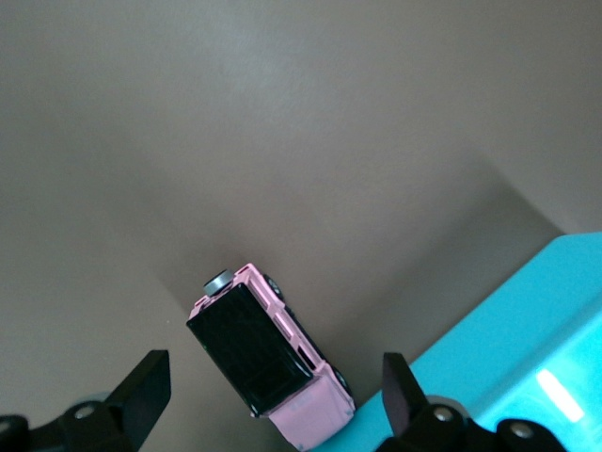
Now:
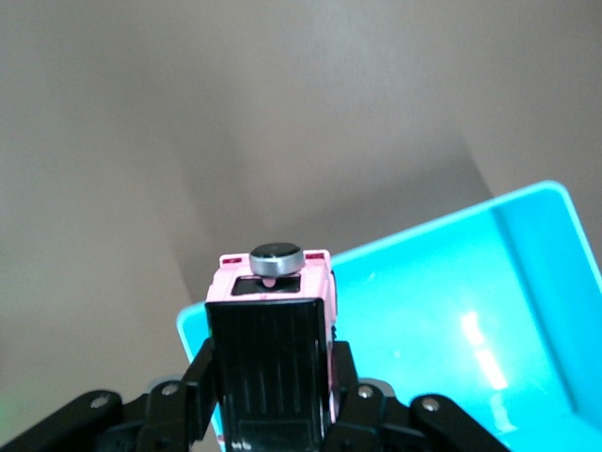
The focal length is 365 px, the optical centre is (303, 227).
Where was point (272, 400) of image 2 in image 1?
moved
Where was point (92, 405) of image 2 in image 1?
on the gripper
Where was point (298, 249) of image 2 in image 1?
moved
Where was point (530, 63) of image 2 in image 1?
[536, 37]
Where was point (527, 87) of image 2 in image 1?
[542, 69]
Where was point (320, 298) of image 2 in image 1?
moved
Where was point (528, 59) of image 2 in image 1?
[530, 33]
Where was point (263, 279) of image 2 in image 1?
moved
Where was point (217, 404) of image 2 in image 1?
on the gripper
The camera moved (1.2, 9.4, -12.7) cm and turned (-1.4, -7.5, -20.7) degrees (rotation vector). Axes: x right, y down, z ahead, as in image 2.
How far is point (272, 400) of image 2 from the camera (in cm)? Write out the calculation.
Match in image 1: it moved, so can't triangulate
Depth by eye ≈ 13.5 cm
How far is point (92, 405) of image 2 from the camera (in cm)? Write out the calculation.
Match in image 1: it moves with the camera, so can't triangulate
Depth by eye ≈ 10.6 cm
